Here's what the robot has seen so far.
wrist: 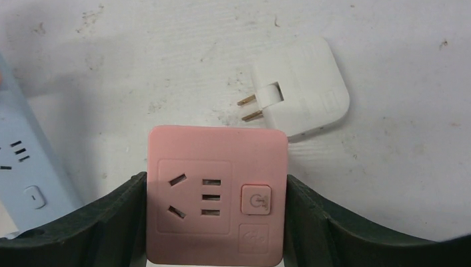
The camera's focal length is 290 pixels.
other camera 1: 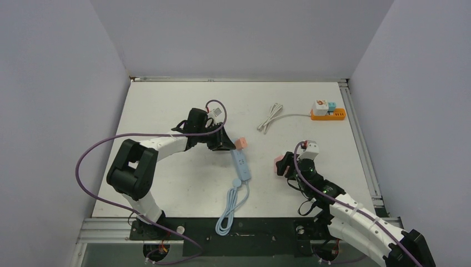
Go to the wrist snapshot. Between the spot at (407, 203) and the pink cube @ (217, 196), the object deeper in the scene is the spot at (407, 203).
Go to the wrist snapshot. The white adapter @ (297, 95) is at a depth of 0.198 m.
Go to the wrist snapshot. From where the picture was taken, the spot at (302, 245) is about 0.101 m away.
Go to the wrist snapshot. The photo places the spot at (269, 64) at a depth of 0.208 m.
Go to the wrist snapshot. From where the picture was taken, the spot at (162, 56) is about 0.253 m away.
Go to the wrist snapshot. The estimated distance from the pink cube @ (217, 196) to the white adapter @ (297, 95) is 0.107 m.
